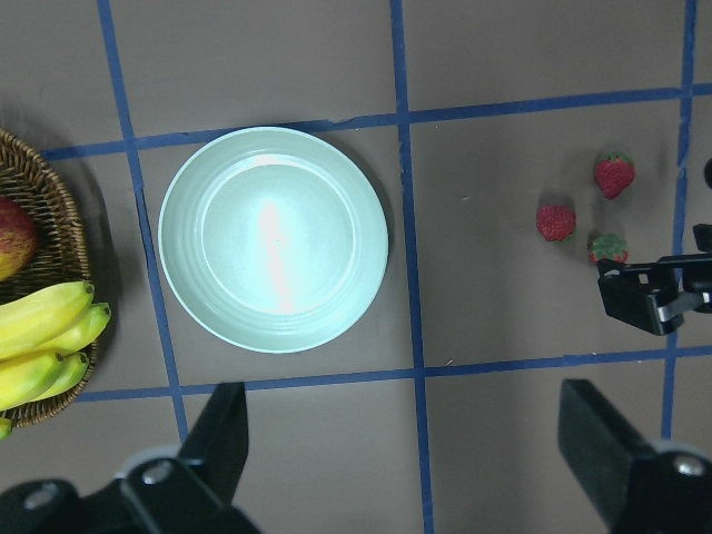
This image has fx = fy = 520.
> Which one would be too big for the other's tight-fitting case, the plate at column 273, row 234 or the strawberry at column 614, row 171?
The plate.
> Is the strawberry at column 614, row 171 less or more of a hazard to an arm working on the left side of the view than to one on the right?
Less.
